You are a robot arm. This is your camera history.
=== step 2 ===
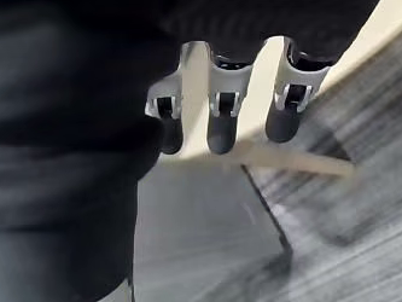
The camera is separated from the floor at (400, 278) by 54.4 cm.
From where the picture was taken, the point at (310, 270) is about 62.4 cm away.
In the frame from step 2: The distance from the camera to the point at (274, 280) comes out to 66.4 cm.
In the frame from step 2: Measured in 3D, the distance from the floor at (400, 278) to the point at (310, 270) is 13.4 cm.
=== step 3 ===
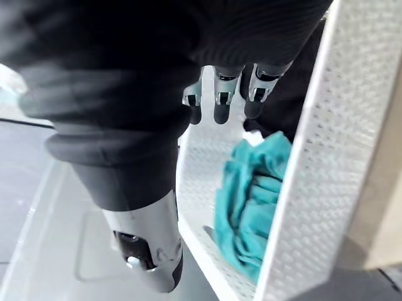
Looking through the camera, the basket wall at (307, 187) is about 16.2 cm away.
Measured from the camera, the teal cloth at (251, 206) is 25.7 cm away.
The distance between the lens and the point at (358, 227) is 21.1 cm.
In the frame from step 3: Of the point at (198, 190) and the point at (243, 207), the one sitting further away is the point at (198, 190).
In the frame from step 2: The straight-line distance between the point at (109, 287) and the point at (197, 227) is 51.7 cm.
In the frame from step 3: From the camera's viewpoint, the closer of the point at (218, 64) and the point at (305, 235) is the point at (218, 64).
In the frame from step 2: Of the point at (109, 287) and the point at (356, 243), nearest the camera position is the point at (109, 287).
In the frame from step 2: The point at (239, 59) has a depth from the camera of 13.9 cm.
